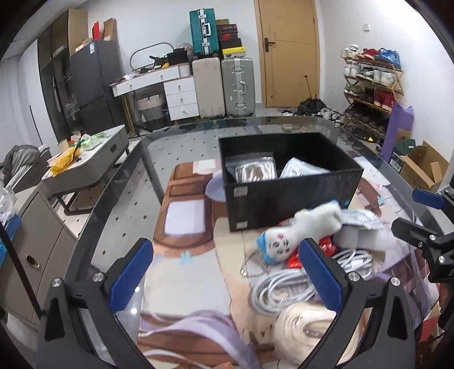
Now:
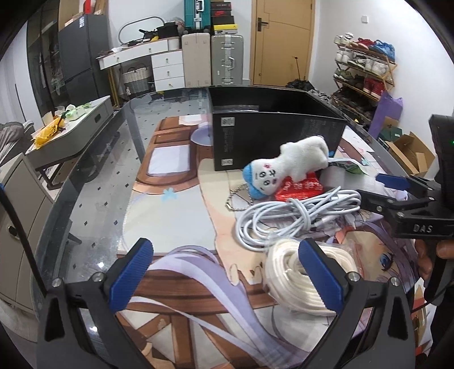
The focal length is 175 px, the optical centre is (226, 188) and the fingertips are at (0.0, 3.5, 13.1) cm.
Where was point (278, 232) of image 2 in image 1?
[290, 299]
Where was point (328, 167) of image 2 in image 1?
[342, 228]
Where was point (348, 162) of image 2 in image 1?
[361, 222]
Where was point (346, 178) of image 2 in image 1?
[360, 236]
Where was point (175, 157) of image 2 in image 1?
[191, 214]
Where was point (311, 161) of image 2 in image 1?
[325, 230]
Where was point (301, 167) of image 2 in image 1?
[314, 236]
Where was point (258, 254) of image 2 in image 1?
[269, 318]
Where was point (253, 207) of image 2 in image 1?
[267, 277]
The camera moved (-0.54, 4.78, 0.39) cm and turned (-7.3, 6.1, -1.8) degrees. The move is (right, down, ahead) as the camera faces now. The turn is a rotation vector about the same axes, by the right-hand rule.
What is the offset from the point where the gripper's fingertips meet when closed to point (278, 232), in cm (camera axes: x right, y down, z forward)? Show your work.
Same point in image 1: (290, 299)
Lens distortion: too large to triangulate
Depth ≈ 14.5 cm
Right of the camera ≈ 4.6 cm
Down from the camera ≈ 3.9 cm
From the fingertips = (right, down, depth) - fingertips = (4.6, 3.9, 14.5) - (0.0, 3.5, 13.1) = (4.6, 0.4, 1.4) cm
Is that point where the fingertips would close? maybe
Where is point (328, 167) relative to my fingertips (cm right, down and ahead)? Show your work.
Same point in image 1: (342, 228)
Lens distortion: too large to triangulate
Depth ≈ 16.6 cm
Right of the camera ≈ 11.2 cm
Down from the camera ≈ -2.3 cm
From the fingertips = (right, down, depth) - fingertips = (11.2, -2.3, 16.6) - (0.0, 3.5, 13.1) = (11.2, -5.8, 3.5) cm
Is that point where the fingertips would close? no
